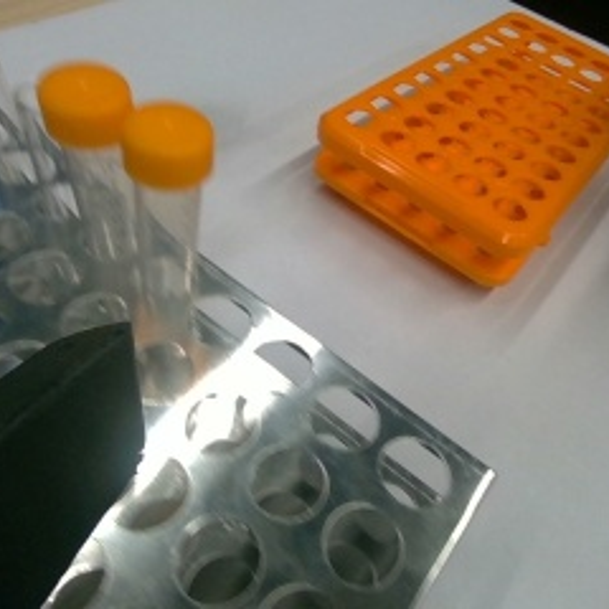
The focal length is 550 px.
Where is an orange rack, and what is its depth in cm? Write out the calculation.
Pixel: (468, 145)
Endpoints: (397, 71), (579, 192)
Size in the image = √((579 − 397)² + (192 − 71)²) = 219 px
Real size ≈ 12.6 cm
Depth = focal length × real size / size in the image = 550 × 12.6 / 219 = 31.6 cm
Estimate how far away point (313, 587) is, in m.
0.122
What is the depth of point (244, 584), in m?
0.122
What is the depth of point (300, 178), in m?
0.324
